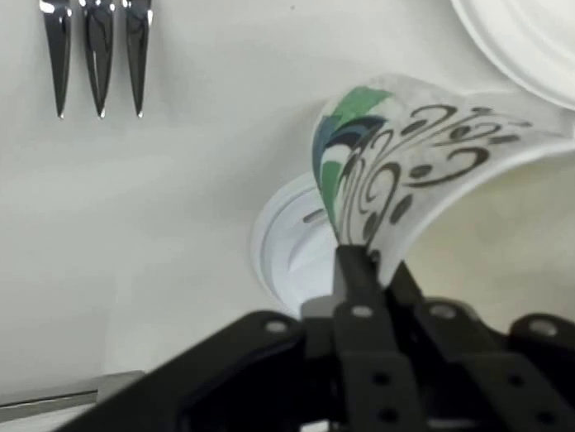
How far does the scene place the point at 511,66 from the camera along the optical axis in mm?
252

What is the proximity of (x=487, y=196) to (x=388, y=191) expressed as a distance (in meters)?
0.051

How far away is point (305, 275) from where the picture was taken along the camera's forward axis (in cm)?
30.5

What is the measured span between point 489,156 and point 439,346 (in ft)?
0.179

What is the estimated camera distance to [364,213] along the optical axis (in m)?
0.171

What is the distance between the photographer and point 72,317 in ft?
1.006

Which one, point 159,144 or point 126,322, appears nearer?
point 159,144

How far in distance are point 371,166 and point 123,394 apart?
0.353ft

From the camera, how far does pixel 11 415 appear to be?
331mm

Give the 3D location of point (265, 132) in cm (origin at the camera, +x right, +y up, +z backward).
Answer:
(-1.0, 3.7, -26.9)

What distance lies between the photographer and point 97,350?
320mm

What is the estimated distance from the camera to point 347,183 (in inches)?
7.49

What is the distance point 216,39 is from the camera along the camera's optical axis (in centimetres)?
24.6

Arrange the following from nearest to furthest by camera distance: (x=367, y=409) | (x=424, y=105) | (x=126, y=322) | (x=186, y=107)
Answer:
(x=367, y=409) < (x=424, y=105) < (x=186, y=107) < (x=126, y=322)

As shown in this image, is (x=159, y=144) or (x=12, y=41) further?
(x=159, y=144)

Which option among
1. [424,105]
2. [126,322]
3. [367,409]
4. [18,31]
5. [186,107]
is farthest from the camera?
[126,322]

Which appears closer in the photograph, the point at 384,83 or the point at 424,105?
the point at 424,105

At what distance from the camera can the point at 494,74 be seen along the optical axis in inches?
10.63

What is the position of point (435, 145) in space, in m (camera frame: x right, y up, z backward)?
(0.039, 0.019, -0.164)

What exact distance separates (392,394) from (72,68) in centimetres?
20.2

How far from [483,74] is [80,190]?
0.186m

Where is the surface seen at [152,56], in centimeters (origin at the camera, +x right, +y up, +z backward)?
(-5.5, 6.5, -24.6)
